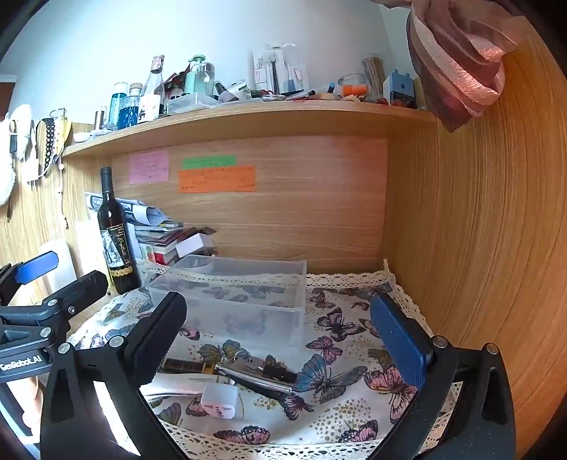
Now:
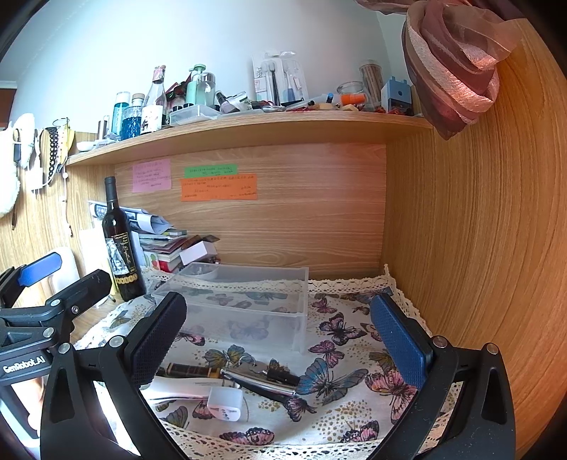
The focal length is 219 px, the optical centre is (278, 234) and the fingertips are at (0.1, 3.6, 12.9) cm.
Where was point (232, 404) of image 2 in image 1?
[227, 401]
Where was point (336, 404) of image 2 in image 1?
[334, 402]
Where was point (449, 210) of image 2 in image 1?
[452, 205]
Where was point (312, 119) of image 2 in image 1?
[313, 109]
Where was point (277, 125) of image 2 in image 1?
[277, 114]
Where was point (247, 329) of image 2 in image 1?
[244, 324]
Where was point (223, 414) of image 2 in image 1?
[217, 412]
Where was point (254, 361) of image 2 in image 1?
[250, 357]
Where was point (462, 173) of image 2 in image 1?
[466, 168]
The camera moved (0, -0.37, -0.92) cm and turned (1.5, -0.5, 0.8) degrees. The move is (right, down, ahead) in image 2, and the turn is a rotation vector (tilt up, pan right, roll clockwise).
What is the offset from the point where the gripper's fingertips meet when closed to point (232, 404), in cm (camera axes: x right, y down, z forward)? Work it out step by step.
In image 1: (227, 401)
Lens distortion: too large to triangulate
Estimated depth ≈ 17.4 cm
Right of the camera ≈ -4.8 cm
Down from the camera ≈ 17.7 cm
Offset = (right, down, depth) - fingertips = (-4.8, 17.7, 17.4) - (0.1, 3.6, 12.9) = (-4.9, 14.1, 4.5) cm
Between the fingers? no
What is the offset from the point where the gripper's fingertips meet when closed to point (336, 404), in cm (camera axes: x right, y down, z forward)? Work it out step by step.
In image 1: (334, 402)
Lens distortion: too large to triangulate
Estimated depth ≈ 18.0 cm
Right of the camera ≈ 6.3 cm
Down from the camera ≈ 18.6 cm
Offset = (right, down, depth) - fingertips = (6.3, 18.6, 18.0) - (0.1, 3.6, 12.9) = (6.2, 15.0, 5.1) cm
Between the fingers? no
